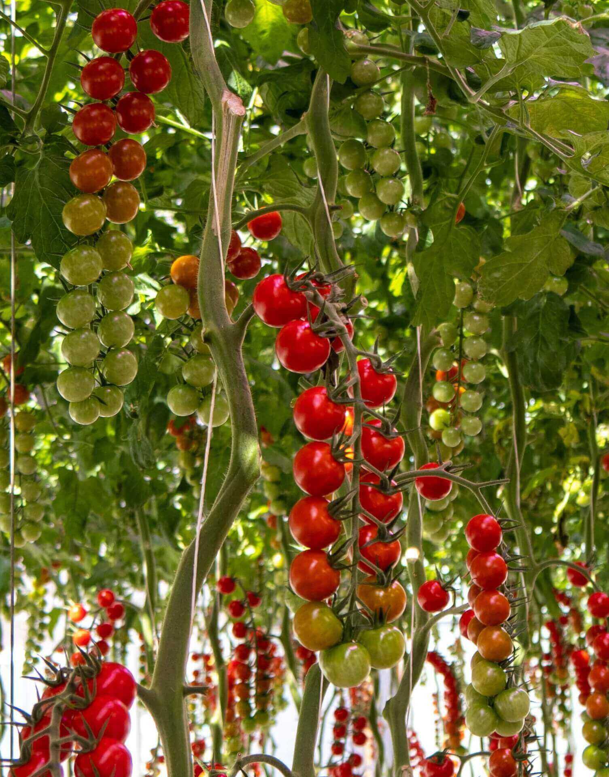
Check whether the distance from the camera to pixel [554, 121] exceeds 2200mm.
nope

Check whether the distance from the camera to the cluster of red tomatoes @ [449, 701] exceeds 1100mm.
yep

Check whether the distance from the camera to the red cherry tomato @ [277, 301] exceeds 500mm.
yep

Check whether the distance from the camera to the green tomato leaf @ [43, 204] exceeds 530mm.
yep

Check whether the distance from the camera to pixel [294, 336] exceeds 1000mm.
nope

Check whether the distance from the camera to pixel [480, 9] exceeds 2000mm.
nope

